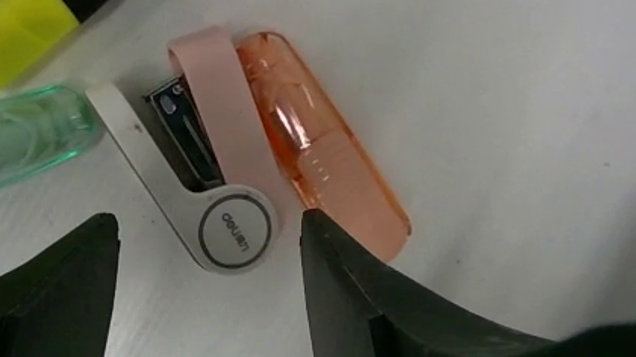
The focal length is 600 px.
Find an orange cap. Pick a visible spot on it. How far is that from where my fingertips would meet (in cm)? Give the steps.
Where the fingertips would meet: at (209, 226), depth ≈ 14.9 cm
Orange cap: at (336, 179), depth ≈ 18.6 cm
Ahead = object depth - fingertip depth = 18.6 - 14.9 = 3.7 cm
Right of the fingertips ≈ 3.8 cm
Down from the fingertips ≈ -1.0 cm
Straight-line distance = sqrt(ahead^2 + right^2 + down^2) = sqrt(3.7^2 + 3.8^2 + (-1.0)^2) = 5.4 cm
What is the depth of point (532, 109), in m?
0.214
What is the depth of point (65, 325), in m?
0.099
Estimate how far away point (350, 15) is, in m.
0.192
